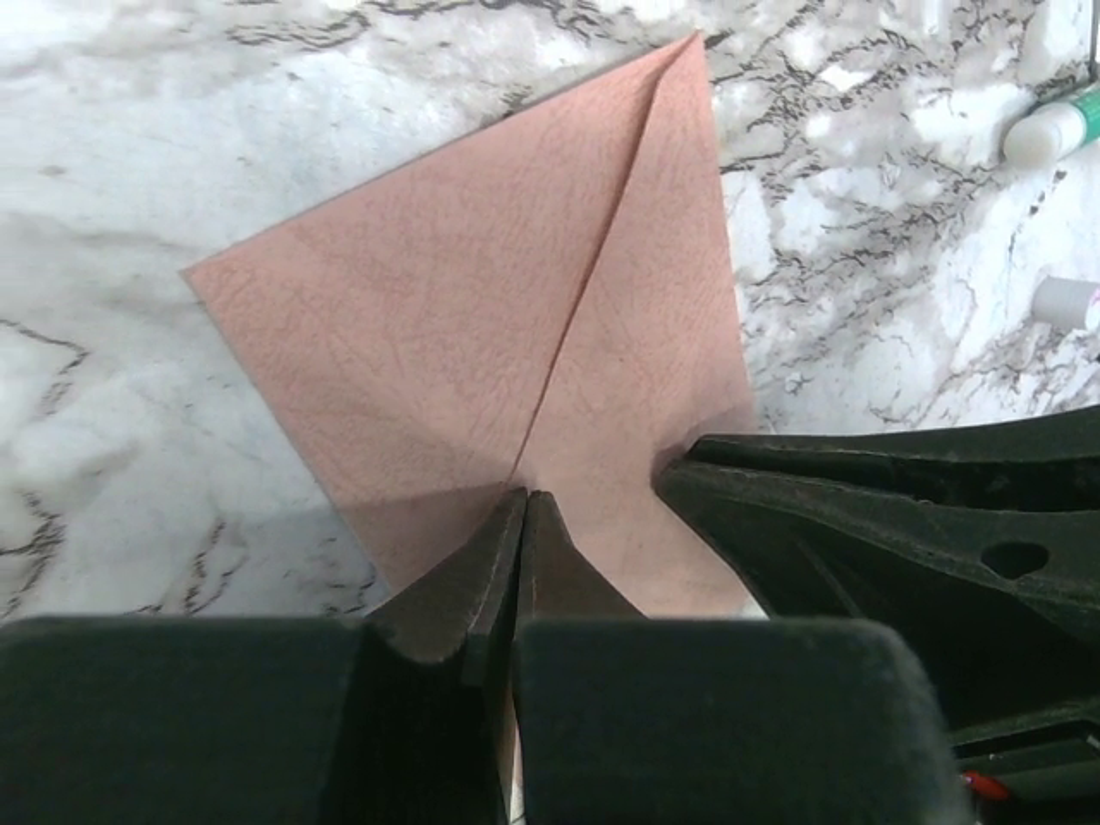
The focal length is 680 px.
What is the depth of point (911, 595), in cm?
13.2
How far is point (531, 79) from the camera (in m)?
0.126
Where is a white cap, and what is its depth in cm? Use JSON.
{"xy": [1056, 128], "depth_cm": 22.0}
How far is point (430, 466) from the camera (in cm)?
13.7
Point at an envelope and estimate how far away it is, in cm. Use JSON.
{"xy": [502, 317], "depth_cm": 13.6}
